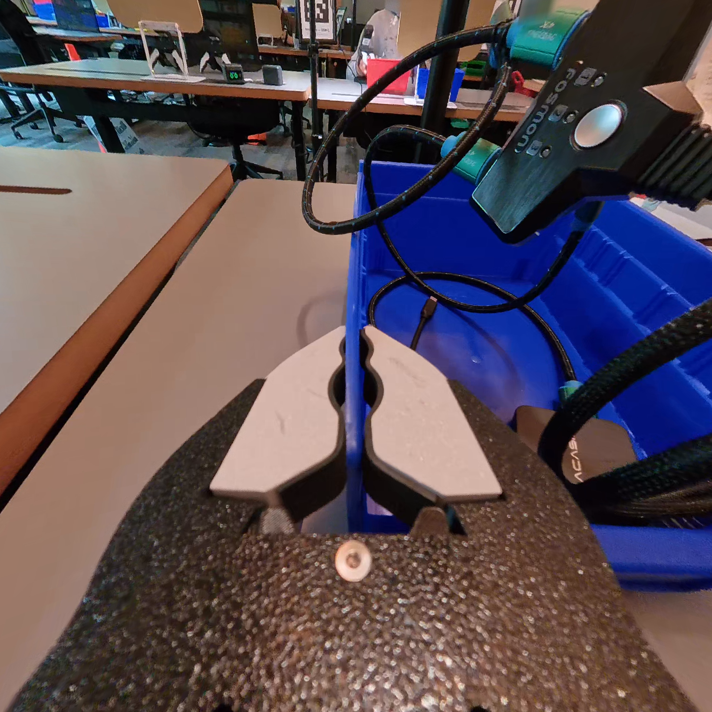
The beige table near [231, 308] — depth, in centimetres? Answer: 27.7 centimetres
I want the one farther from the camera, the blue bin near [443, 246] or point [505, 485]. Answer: the blue bin near [443, 246]
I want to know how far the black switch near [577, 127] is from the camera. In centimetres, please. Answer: 12.2 centimetres
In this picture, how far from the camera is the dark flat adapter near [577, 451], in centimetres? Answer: 16.9 centimetres
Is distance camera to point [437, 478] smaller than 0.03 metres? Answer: no
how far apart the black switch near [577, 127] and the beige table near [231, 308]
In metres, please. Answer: 0.263 metres
